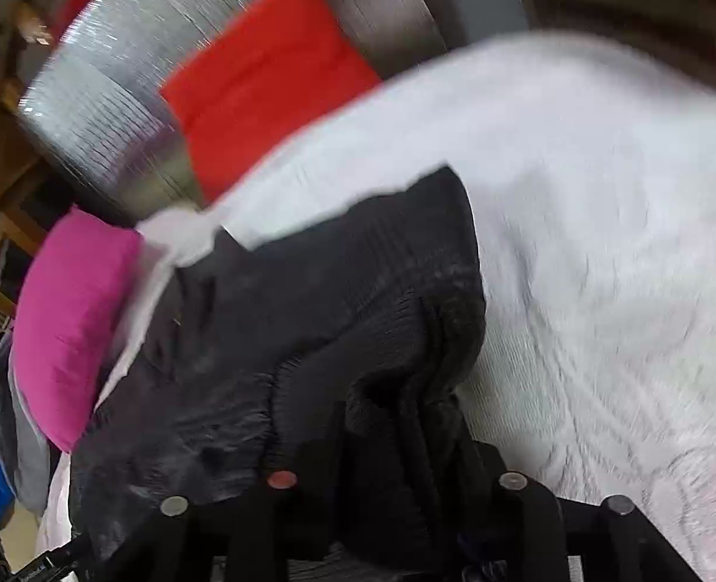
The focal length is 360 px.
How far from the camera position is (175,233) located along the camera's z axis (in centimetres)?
53.4

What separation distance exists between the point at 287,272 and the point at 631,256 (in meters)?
0.22

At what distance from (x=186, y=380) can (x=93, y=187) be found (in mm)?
914

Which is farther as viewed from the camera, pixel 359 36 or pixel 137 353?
pixel 359 36

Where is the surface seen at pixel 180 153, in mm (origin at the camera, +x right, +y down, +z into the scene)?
(-474, -365, 822)

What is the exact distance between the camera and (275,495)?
0.231ft

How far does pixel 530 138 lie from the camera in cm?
23.2

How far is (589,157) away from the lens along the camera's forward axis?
19.1 centimetres

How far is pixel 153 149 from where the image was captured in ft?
2.60

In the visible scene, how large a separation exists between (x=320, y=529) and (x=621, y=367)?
0.441ft

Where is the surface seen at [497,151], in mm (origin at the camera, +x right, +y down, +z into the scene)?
(103, -107, 244)

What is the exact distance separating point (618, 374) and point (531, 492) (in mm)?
91

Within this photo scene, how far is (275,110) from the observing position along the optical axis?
22.53 inches

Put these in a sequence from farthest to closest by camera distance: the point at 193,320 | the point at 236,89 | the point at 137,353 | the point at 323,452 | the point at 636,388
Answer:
the point at 236,89, the point at 137,353, the point at 193,320, the point at 636,388, the point at 323,452

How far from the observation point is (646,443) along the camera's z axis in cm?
9.8

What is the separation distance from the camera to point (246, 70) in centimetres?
58.7

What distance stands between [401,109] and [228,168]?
1.194 ft

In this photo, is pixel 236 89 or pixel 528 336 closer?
pixel 528 336

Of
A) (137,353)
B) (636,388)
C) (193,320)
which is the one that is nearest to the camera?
(636,388)

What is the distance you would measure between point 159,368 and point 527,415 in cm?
32.7

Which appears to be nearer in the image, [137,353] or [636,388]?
[636,388]

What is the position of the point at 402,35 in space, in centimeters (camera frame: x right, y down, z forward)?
(8.7, -58.0, 66.3)

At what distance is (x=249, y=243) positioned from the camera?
0.37m
